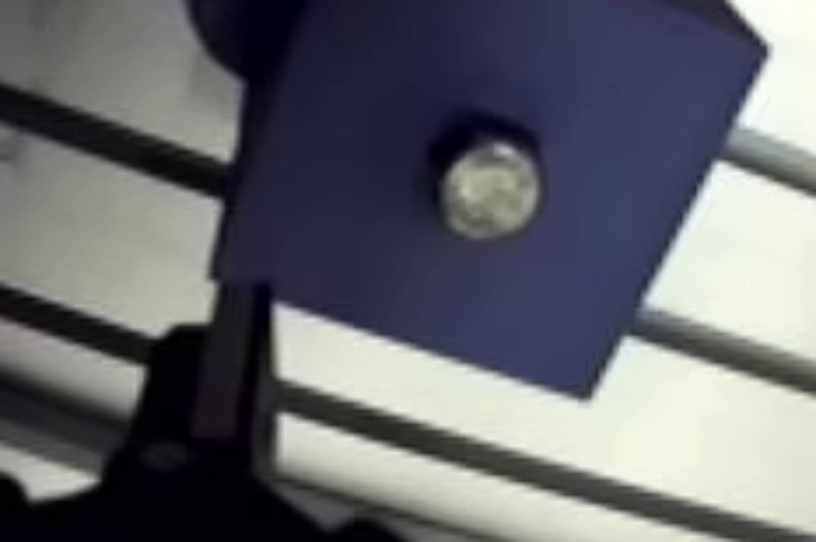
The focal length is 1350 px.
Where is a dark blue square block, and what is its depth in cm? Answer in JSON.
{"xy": [488, 8], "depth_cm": 21.4}
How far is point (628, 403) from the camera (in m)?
0.328
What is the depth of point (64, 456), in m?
0.324
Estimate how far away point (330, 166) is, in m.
0.224
